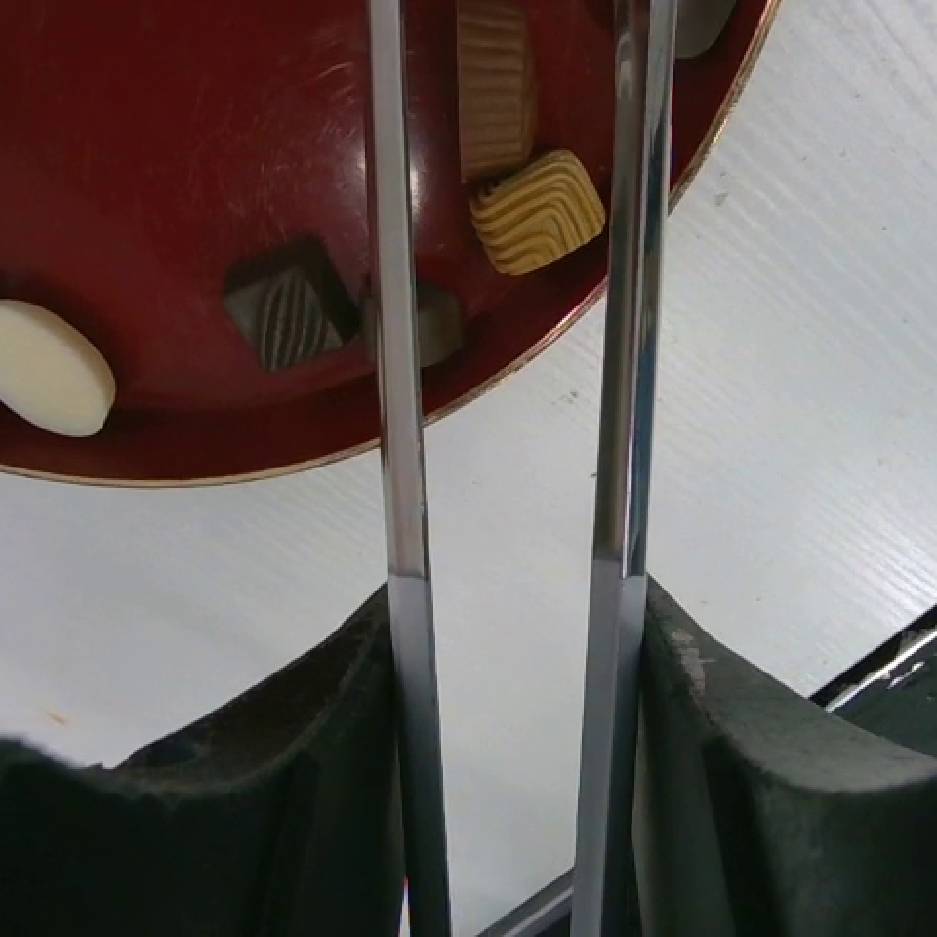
How far away is the chocolate at column 535, row 209 from the hand's fingertips?
A) 1.9 cm
B) 0.9 cm
C) 3.9 cm
D) 8.1 cm
D) 8.1 cm
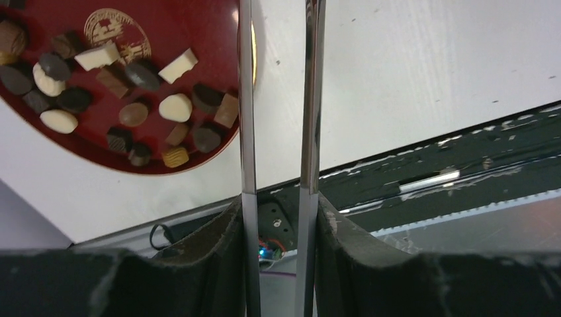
How far away is the red plate at column 199, row 27 from the hand's fingertips?
A) 10.5 cm
B) 21.4 cm
B) 21.4 cm
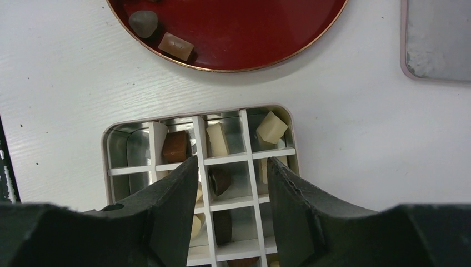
How far away is the divided box at column 130, row 171 from the hand's fingertips?
A) 6.1 cm
B) 24.4 cm
C) 3.0 cm
D) 12.2 cm
D) 12.2 cm
